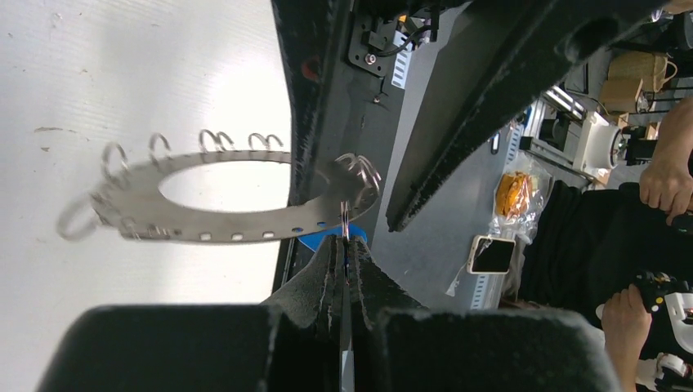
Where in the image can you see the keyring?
(131,204)

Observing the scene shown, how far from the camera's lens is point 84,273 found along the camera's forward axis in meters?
0.322

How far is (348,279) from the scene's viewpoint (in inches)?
3.79

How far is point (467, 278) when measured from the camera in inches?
28.99

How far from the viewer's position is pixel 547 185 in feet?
2.554

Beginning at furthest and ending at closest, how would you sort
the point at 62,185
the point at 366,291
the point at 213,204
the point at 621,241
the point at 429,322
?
1. the point at 621,241
2. the point at 213,204
3. the point at 62,185
4. the point at 366,291
5. the point at 429,322

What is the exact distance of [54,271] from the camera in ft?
1.011

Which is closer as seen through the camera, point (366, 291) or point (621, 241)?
point (366, 291)

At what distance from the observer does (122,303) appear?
349 millimetres

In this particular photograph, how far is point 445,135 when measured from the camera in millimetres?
93

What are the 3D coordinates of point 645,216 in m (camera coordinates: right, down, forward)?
(0.751, 0.043, 0.894)

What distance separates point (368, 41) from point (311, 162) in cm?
40.4

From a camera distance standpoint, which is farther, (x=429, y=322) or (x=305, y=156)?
(x=305, y=156)

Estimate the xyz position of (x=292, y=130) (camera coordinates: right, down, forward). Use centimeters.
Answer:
(-1.6, -1.9, 9.7)

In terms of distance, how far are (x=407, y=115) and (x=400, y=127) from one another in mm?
23

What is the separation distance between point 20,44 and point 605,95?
417.2 centimetres

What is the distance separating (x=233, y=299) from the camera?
1.370 feet

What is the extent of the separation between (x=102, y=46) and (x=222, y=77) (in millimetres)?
104
